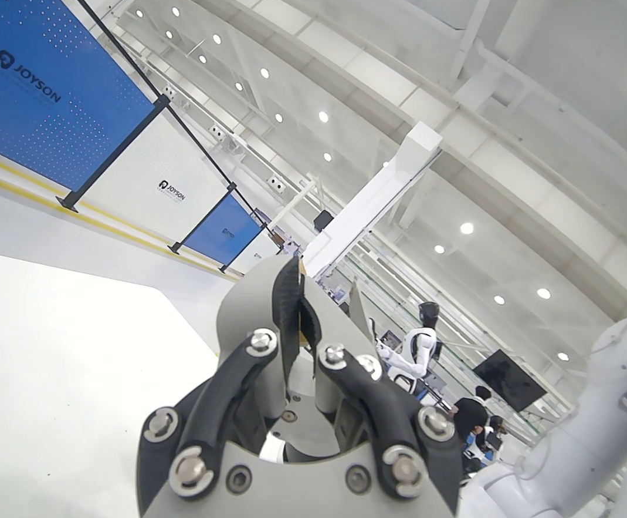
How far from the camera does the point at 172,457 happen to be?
0.069 meters

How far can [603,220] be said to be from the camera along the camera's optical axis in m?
5.231

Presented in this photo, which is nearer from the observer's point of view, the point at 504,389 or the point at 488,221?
the point at 504,389

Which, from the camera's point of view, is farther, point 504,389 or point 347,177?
point 347,177

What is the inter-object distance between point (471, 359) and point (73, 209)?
7796 mm

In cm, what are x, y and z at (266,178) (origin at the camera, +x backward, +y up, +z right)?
(-762.4, 213.9, -125.4)

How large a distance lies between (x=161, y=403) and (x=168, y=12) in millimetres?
9885

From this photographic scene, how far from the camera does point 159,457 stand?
2.74 inches

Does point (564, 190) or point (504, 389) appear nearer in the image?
point (504, 389)

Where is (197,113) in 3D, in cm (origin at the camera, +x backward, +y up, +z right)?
(-749.1, 382.9, -303.6)

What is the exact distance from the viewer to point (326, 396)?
0.334 feet

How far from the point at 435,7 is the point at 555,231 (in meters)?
4.703

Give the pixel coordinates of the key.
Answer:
(302, 339)

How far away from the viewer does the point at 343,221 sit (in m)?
6.337

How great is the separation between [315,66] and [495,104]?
12.753ft

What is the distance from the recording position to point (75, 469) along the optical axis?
9.27 inches

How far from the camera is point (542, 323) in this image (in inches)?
251.76

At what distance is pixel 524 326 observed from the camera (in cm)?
668.6
